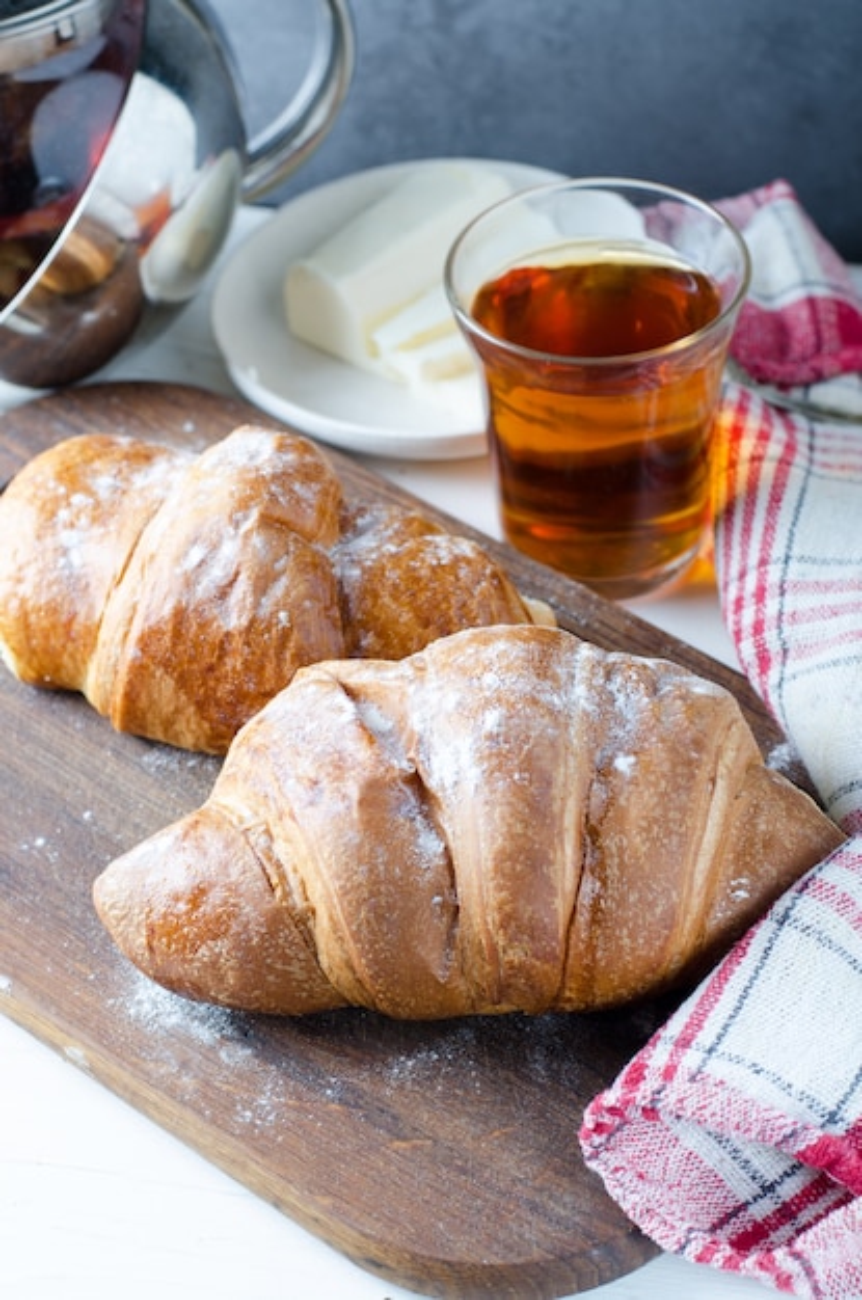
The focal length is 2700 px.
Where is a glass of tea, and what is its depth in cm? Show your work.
Position in the image: (603, 370)
Edge pixels: (590, 179), (615, 599)
Apparent size = sqrt((615 - 590)^2 + (599 - 179)^2) = 421 px
Physical size ≈ 9.9 cm
Distance = focal length * physical size / apparent size = 2700 * 9.9 / 421 = 63.5 cm
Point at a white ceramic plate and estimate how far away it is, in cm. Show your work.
Position in the image: (316, 372)
Edge pixels: (279, 210), (387, 455)
Apparent size = sqrt((387 - 279)^2 + (455 - 210)^2) = 268 px
Physical size ≈ 7.1 cm
Distance = focal length * physical size / apparent size = 2700 * 7.1 / 268 = 71.5 cm
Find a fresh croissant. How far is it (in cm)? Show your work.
Position in the image: (468, 840)
Edge pixels: (94, 896), (804, 796)
Apparent size = sqrt((804 - 94)^2 + (896 - 796)^2) = 717 px
Physical size ≈ 14.1 cm
Distance = focal length * physical size / apparent size = 2700 * 14.1 / 717 = 53.1 cm
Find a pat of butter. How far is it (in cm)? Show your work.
Position in the image: (389, 268)
Edge pixels: (318, 347), (478, 167)
Apparent size = sqrt((478 - 318)^2 + (347 - 167)^2) = 241 px
Physical size ≈ 6.4 cm
Distance = focal length * physical size / apparent size = 2700 * 6.4 / 241 = 71.7 cm
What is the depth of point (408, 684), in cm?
54.4
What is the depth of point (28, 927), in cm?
56.6
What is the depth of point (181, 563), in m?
0.580
